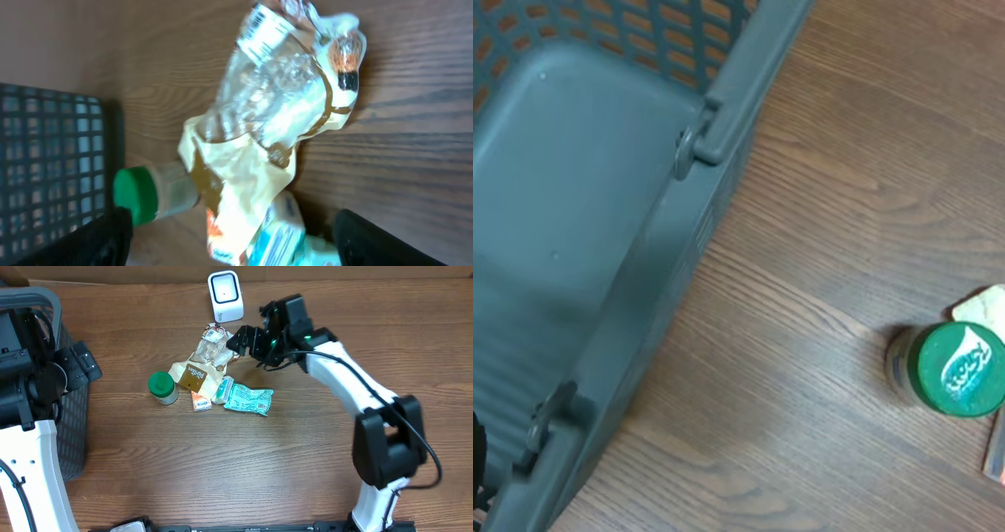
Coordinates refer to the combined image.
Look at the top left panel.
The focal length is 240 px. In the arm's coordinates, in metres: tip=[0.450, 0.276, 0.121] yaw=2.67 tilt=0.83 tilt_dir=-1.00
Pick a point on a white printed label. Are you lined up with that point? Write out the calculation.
White printed label: pixel (264, 23)
Where the gripper would land if lowered straight down: (343, 173)
Error right in the image: about -0.056 m
Error up in the image: about 0.119 m
Image right, in the arm's axes = (cos(yaw), sin(yaw)) = (cos(2.67), sin(2.67)) = (-0.891, 0.454)
Image up, in the arm's axes = (-sin(yaw), cos(yaw)) = (-0.454, -0.891)
Move = error right * image right + error up * image up = -0.056 * (-0.891, 0.454) + 0.119 * (-0.454, -0.891) = (-0.004, -0.131) m
New position = tip + move = (0.450, 0.276) + (-0.004, -0.131) = (0.446, 0.145) m
Length of the move = sqrt((-0.004)^2 + (-0.131)^2) = 0.131 m
Lined up (within 0.02 m)? 0.131 >= 0.02, so no
